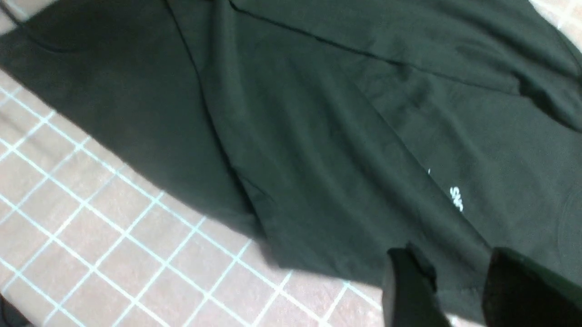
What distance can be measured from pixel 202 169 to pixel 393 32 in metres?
0.267

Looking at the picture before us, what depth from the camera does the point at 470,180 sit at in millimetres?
418

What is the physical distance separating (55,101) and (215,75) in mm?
163

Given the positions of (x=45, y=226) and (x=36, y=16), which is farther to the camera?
(x=36, y=16)

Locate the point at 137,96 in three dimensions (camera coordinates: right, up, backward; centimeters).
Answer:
(-16.7, 7.7, -42.8)

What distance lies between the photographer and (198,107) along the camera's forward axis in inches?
16.89

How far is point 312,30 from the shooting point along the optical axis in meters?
0.467

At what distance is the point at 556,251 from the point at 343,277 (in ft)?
0.695

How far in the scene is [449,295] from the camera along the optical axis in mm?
379

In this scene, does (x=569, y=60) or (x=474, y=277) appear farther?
(x=569, y=60)

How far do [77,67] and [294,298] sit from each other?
32.6cm

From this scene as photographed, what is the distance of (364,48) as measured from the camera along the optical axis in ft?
1.523

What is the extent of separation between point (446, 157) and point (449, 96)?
7.3 centimetres

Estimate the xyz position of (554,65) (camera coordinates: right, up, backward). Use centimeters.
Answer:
(28.9, 12.0, -46.9)

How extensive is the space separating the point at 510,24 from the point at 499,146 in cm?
16.2

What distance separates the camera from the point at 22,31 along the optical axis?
0.447m

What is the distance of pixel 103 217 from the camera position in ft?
1.268

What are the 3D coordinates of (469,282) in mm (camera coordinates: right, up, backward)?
(158, -104, -386)

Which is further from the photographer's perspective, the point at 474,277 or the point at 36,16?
the point at 36,16

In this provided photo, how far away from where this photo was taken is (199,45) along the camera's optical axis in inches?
17.78

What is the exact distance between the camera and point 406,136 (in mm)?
429
